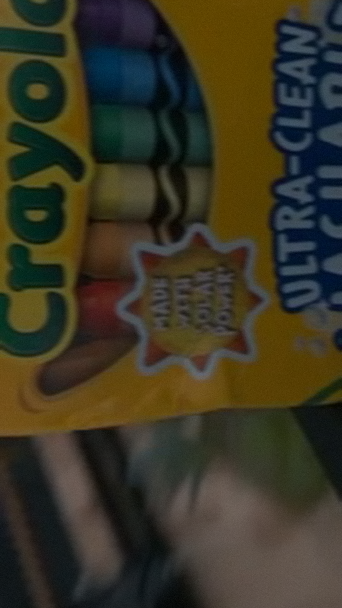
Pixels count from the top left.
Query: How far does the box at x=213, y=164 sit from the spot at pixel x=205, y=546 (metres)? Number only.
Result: 0.644
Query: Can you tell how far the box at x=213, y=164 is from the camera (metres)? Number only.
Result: 0.073
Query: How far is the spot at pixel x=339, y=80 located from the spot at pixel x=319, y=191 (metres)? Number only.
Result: 0.015
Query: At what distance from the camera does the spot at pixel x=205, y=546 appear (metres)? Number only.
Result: 0.656
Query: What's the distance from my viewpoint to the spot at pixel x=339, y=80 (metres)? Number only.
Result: 0.074
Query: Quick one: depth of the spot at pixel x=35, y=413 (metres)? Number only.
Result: 0.072
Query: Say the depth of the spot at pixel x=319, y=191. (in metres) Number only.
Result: 0.075
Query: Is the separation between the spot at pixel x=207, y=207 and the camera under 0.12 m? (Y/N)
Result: Y
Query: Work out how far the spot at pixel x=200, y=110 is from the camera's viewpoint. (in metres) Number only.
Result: 0.072
